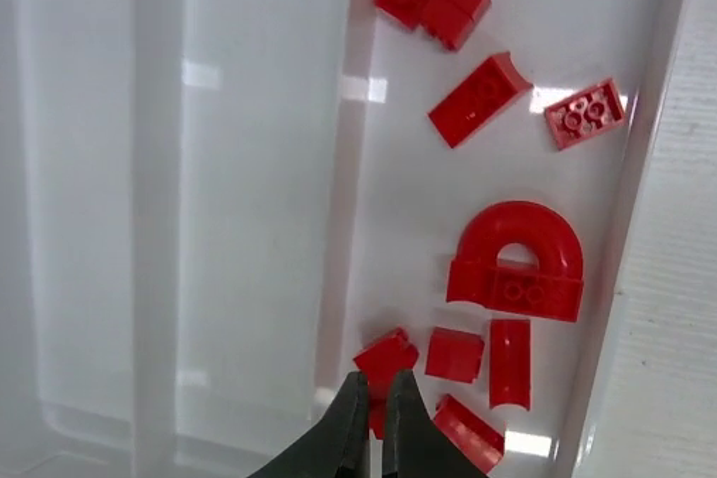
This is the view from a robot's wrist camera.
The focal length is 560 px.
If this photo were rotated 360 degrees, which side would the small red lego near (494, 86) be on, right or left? right
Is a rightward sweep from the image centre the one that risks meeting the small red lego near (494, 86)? yes
